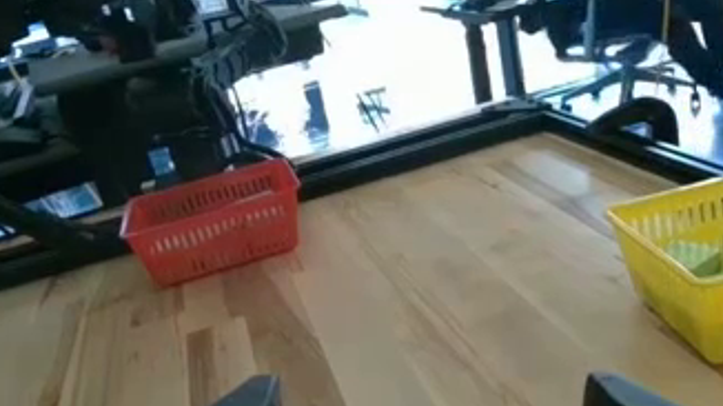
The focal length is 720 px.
[INFO] depth to the surface at <378, 360>: 436 millimetres
[INFO] farther one between the surface at <637, 209> and the surface at <426, 61>: The surface at <426, 61>
[INFO] measured depth of the surface at <69, 298>: 641 millimetres
[INFO] camera-to-surface at <398, 89> distance: 3563 millimetres
